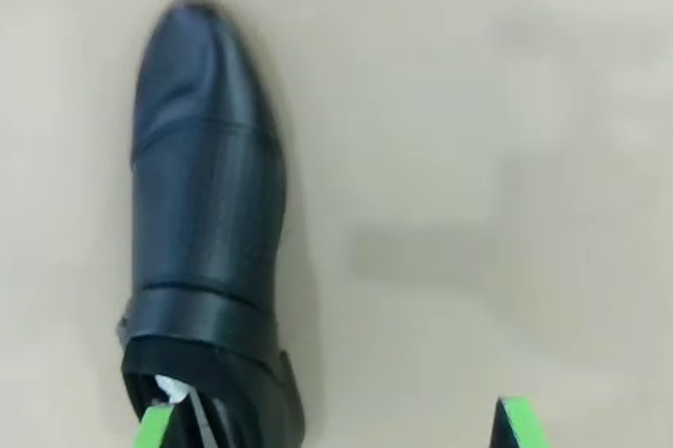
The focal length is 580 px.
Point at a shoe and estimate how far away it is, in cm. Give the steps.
Location: (208, 158)
Edges: (133, 275), (274, 264)
Size in pixels = √((274 - 133)² + (275 - 264)²) = 141 px
Real size ≈ 6.8 cm
Distance = focal length · real size / size in pixels = 580 · 6.8 / 141 = 28.0 cm
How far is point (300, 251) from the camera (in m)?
0.315
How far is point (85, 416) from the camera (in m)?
0.395
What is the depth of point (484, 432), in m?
0.322
